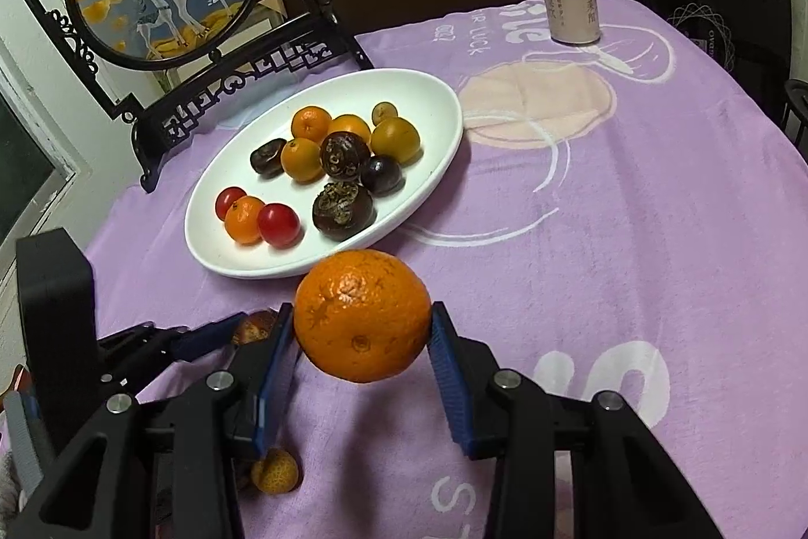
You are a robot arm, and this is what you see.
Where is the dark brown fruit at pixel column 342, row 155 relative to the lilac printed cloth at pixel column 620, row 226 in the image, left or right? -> left
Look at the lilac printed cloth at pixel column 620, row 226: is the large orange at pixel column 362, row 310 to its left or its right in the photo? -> left
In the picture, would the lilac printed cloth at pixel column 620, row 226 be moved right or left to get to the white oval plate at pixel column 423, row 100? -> left
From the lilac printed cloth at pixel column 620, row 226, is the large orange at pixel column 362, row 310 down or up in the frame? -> down
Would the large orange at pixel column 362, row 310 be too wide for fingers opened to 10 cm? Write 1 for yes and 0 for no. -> 0
